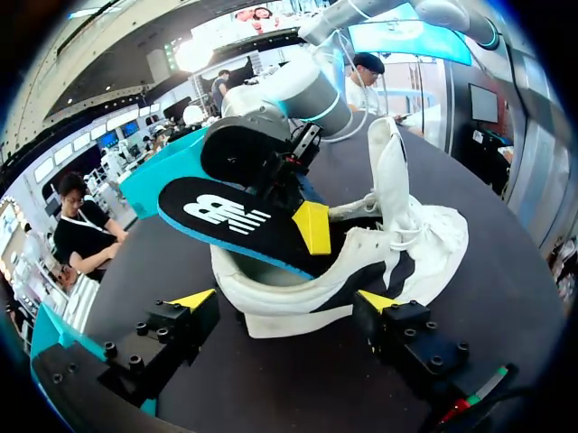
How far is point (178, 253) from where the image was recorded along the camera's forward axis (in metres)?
0.315

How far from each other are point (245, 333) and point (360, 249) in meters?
0.157

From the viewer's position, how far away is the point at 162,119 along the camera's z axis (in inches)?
191.51

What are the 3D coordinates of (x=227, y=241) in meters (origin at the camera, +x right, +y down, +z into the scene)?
(-0.034, 0.011, 0.103)

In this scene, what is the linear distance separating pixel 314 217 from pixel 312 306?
6.7cm

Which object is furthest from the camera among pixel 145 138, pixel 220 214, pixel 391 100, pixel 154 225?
pixel 145 138

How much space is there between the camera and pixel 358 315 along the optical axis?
0.100 m

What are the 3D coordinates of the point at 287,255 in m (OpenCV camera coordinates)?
(0.000, 0.023, 0.123)

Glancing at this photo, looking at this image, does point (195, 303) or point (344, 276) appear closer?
point (195, 303)

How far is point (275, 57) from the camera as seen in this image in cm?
432.2

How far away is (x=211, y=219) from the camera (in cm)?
10.7

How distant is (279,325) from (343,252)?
0.325 feet

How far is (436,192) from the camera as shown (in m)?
0.274

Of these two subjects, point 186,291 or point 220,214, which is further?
point 186,291

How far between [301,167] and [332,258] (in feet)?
0.308

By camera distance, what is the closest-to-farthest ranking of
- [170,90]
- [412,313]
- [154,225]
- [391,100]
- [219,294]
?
[412,313] → [219,294] → [154,225] → [391,100] → [170,90]

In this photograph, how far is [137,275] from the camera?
29.2 centimetres

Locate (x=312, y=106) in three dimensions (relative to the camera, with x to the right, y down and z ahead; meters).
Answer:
(0.035, -0.156, 0.227)

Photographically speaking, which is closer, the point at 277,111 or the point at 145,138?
the point at 277,111

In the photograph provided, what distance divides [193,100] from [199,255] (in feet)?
21.309

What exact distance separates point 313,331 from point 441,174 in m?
0.402

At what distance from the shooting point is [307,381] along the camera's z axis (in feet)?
0.431

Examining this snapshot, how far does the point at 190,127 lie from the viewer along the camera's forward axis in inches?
74.53
